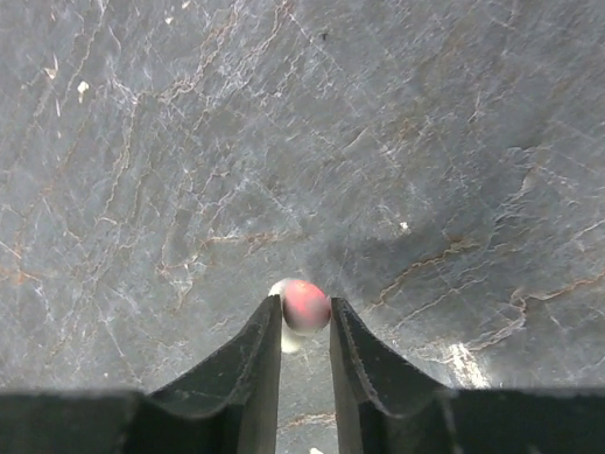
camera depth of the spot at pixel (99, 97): 22.0 centimeters
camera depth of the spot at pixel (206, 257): 20.4 centimeters
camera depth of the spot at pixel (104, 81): 21.7 centimeters
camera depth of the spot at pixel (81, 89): 22.6 centimeters
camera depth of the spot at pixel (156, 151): 20.8 centimeters
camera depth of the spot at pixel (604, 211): 12.6 centimeters
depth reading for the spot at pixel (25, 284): 28.4 centimeters
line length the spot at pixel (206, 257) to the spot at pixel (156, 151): 5.3 centimeters
